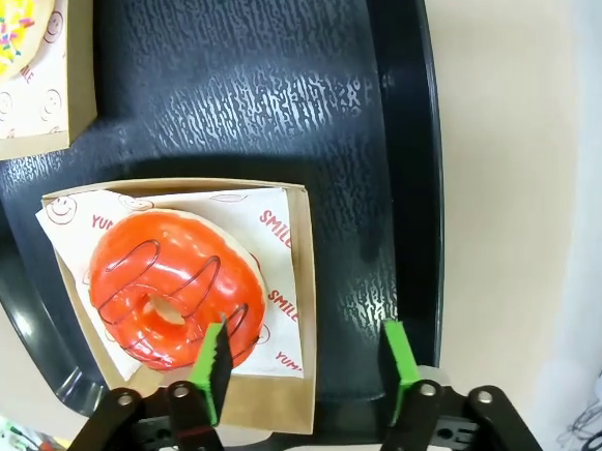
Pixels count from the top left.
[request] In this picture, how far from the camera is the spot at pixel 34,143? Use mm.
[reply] 153 mm.
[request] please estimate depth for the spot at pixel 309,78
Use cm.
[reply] 15.4 cm.
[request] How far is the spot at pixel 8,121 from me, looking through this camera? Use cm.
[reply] 16.3 cm.
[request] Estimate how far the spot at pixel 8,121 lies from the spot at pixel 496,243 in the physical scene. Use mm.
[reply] 278 mm.
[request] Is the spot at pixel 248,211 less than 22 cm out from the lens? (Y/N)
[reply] Y.
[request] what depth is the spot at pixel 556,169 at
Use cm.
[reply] 15.5 cm.
